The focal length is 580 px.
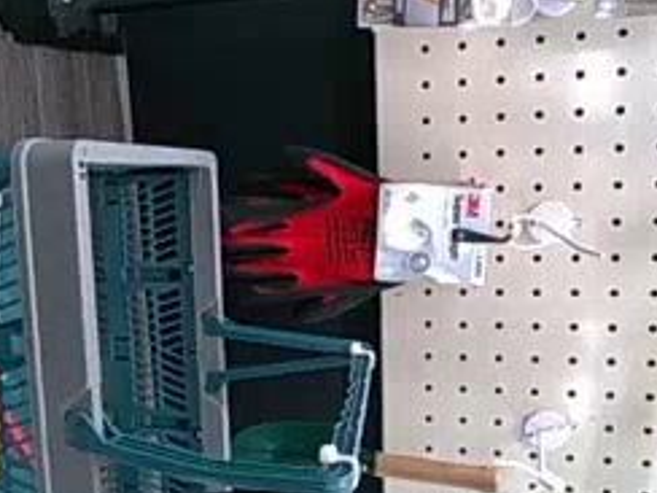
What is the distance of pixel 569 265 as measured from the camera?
0.504 metres

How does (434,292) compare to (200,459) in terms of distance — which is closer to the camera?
(200,459)

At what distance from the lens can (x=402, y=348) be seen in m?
0.531

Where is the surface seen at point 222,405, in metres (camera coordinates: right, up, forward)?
(-0.081, -0.120, 0.437)

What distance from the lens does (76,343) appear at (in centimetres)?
24.1

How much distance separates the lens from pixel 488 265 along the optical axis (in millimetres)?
511

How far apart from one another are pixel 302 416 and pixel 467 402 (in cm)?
18.1

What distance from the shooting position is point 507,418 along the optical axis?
20.93 inches

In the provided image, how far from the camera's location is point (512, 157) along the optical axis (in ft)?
1.620

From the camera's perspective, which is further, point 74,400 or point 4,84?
point 4,84

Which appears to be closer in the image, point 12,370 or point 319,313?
point 12,370

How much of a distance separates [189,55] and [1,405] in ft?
1.369

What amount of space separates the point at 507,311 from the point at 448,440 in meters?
0.129

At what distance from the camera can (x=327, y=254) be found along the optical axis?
1.516ft

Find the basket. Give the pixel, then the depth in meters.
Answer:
(41,354), 0.243 meters

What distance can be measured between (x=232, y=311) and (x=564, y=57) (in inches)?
13.87

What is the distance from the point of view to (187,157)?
1.202ft

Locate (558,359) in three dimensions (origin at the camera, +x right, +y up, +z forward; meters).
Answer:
(0.189, -0.094, 0.518)
